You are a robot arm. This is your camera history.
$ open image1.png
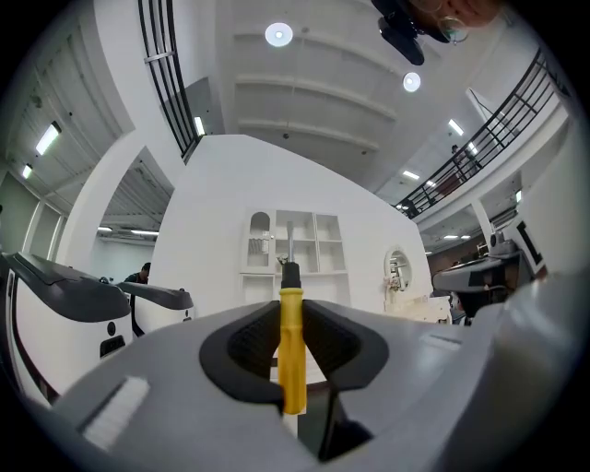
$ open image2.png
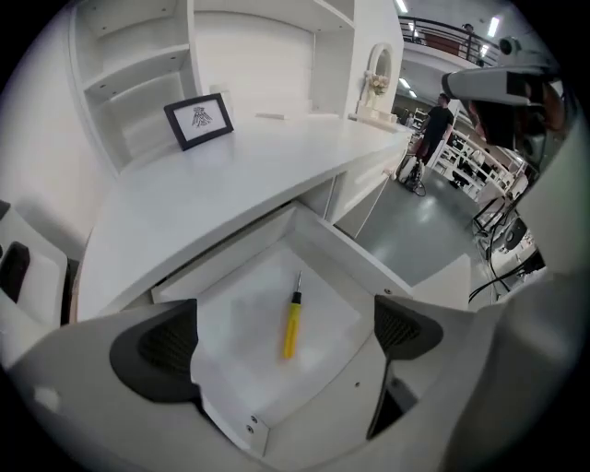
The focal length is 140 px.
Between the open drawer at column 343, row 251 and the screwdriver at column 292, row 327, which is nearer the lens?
The screwdriver
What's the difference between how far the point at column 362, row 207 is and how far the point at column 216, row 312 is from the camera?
Around 0.62 metres
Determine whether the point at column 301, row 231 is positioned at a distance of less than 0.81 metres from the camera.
Yes
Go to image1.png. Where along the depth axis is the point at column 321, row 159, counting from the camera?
Around 5.32 metres
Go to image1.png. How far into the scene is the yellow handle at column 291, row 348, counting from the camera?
Around 0.09 metres
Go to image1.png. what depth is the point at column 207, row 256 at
Around 1.30 metres
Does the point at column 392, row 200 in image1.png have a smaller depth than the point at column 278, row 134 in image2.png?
No
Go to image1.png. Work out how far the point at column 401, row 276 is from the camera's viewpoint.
Around 1.59 metres
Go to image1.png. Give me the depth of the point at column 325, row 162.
Around 5.43 metres
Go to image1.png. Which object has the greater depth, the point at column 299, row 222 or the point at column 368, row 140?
The point at column 368, row 140
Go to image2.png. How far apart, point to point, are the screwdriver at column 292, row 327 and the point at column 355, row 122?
Around 0.84 metres
